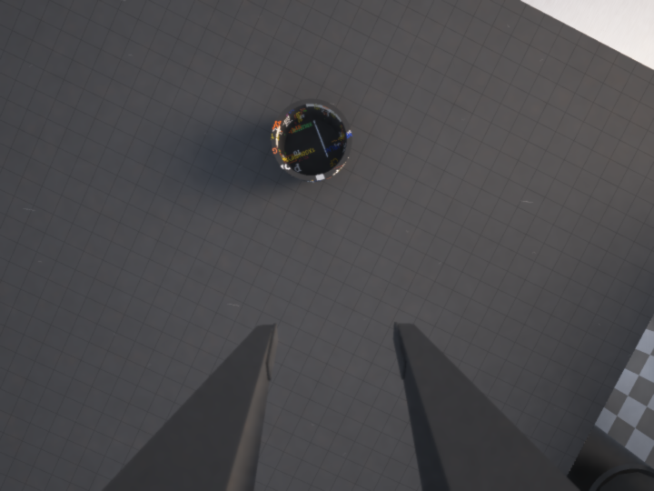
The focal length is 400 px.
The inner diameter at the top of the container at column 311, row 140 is 6.0 centimetres.
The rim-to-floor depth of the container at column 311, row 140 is 3.8 centimetres.
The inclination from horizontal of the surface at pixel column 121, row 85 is 0 degrees.
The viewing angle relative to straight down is 4 degrees.
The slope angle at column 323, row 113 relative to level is 86 degrees.
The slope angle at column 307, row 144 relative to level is 0 degrees.
